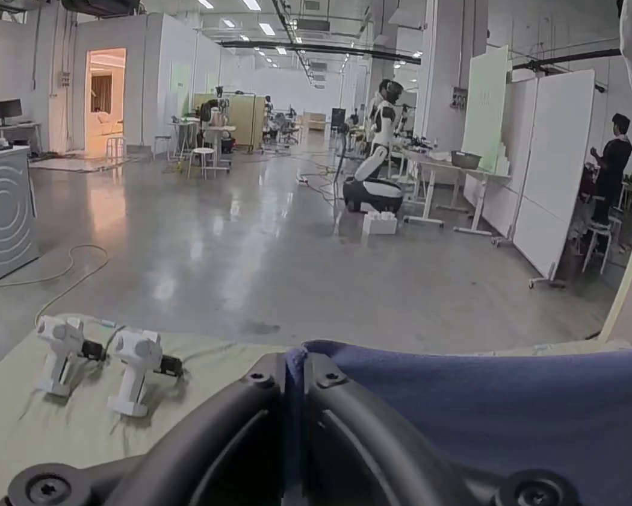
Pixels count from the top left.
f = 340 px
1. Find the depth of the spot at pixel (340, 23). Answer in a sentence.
That's 6.30 m.
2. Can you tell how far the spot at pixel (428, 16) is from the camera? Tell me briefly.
About 4.81 m from the camera.
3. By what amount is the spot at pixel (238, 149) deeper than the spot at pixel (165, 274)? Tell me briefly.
Something like 4.48 m.
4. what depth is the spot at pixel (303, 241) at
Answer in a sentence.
I'd estimate 3.07 m.
